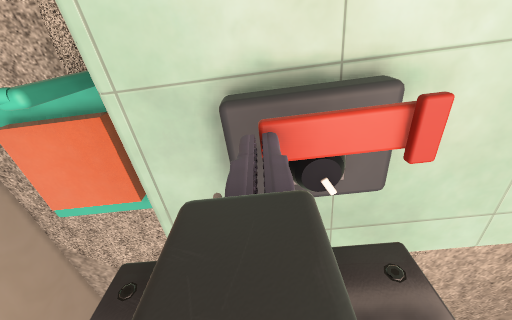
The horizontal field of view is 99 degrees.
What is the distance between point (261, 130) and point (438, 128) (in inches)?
4.82

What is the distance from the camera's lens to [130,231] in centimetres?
148.3

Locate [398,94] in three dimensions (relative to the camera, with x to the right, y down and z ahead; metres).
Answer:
(0.162, -0.074, 0.251)

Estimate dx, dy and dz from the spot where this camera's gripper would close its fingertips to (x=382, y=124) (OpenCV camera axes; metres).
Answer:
(0.090, -0.013, -0.007)

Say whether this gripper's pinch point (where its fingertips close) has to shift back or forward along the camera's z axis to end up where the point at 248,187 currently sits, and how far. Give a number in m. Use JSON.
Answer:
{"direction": "back", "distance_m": 0.061}

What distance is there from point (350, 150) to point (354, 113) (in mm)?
29

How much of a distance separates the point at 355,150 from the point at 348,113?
0.031 meters

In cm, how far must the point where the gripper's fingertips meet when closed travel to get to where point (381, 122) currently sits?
9.0

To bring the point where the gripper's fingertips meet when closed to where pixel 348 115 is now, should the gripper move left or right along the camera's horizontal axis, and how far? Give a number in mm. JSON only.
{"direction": "right", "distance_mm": 64}

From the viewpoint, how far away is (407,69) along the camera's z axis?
0.284m

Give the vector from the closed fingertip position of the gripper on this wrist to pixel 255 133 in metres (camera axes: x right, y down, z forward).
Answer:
(-0.003, -0.020, 0.105)

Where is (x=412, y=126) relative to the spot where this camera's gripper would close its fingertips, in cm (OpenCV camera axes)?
(10.9, -1.1, -1.0)

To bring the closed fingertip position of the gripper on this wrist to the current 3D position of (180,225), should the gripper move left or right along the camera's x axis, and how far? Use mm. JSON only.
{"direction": "left", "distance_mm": 18}

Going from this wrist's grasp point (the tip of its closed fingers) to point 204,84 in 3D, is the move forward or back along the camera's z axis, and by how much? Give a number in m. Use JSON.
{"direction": "forward", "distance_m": 0.123}

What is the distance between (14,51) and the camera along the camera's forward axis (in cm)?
94.0

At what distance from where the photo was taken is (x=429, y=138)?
15.6 cm

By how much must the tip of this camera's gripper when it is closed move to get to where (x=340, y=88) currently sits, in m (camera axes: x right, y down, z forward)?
(0.094, -0.069, 0.084)

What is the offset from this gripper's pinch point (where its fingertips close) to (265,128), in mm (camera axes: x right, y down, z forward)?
(4, -11, -6)

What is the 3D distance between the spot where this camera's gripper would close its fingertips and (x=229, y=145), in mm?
120

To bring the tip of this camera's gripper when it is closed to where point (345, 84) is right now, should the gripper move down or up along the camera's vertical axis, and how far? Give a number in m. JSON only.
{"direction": "up", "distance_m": 0.076}
